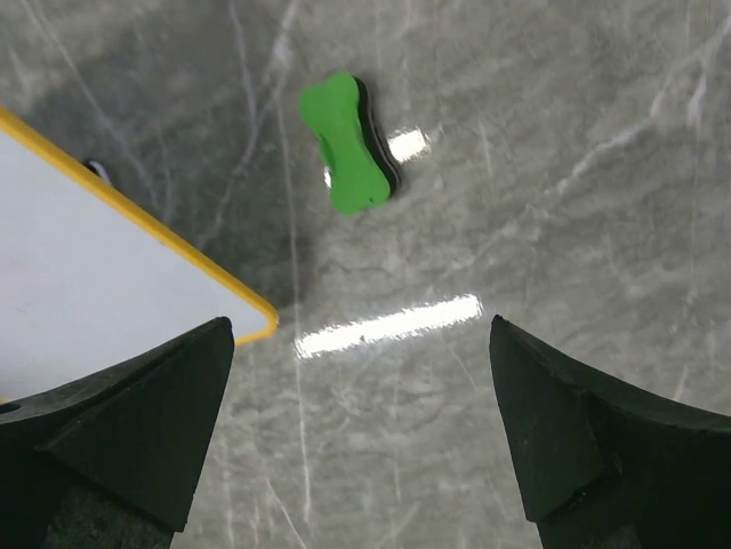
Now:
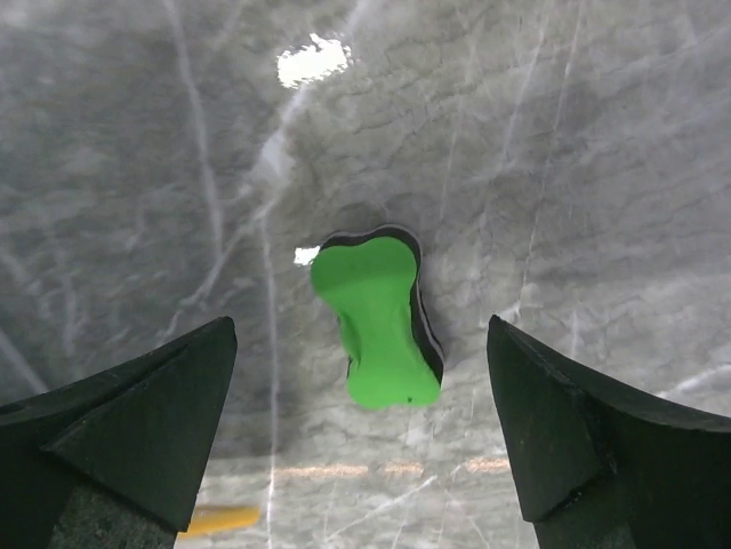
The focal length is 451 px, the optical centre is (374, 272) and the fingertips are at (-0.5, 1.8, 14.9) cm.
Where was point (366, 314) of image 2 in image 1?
[334, 132]
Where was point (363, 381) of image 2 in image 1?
[339, 190]
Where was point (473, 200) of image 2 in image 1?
[396, 51]
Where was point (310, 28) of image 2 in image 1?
out of view
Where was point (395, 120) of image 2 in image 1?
[343, 10]
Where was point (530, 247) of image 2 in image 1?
[438, 76]
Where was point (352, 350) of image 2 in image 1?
[330, 165]
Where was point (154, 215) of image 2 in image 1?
[217, 110]
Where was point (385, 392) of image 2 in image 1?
[354, 198]
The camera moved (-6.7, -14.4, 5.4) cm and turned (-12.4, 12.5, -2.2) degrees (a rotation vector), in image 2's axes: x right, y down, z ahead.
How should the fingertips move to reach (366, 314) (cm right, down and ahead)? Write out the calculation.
Same point in image 1: (334, 132)
Lens distortion: small
Corrected for the turn = (334, 132) rotated by (12.4, -12.5, 2.2) degrees = (230, 1)
Shift in y = 1 - 314 = -313 px
Pixels from centre = 1 - 272 = -271 px
Depth = (focal length · move down - pixels from centre · move ahead) / shift = (451 · (-14.4) - (-271) · 5.4) / (-313) = (-6494.4 - (-1463.4)) / (-313) = -5031 / (-313) = 16.1 cm
Right of the camera = (x - centre x) · depth / focal length = (366 - 374) · 16.1 / 451 = -0.3 cm
Down from the camera = (y - centre y) · depth / focal length = (314 - 272) · 16.1 / 451 = 1.5 cm
Offset = (right, down, depth) - fingertips = (-0.3, 1.5, 16.1) - (-0.5, 1.8, 14.9) = (0.2, -0.3, 1.2) cm
Between the fingers? maybe
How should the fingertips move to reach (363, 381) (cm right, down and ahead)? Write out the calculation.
Same point in image 1: (339, 190)
Lens distortion: small
Corrected for the turn = (339, 190) rotated by (12.4, -12.5, 2.2) degrees = (236, 73)
Shift in y = 73 - 381 = -308 px
Pixels from centre = 73 - 272 = -199 px
Depth = (focal length · move down - pixels from centre · move ahead) / shift = (451 · (-14.4) - (-199) · 5.4) / (-308) = (-6494.4 - (-1074.6)) / (-308) = -5419.8 / (-308) = 17.6 cm
Right of the camera = (x - centre x) · depth / focal length = (363 - 374) · 17.6 / 451 = -0.4 cm
Down from the camera = (y - centre y) · depth / focal length = (381 - 272) · 17.6 / 451 = 4.3 cm
Offset = (right, down, depth) - fingertips = (-0.4, 4.3, 17.6) - (-0.5, 1.8, 14.9) = (0.1, 2.5, 2.7) cm
Between the fingers? no
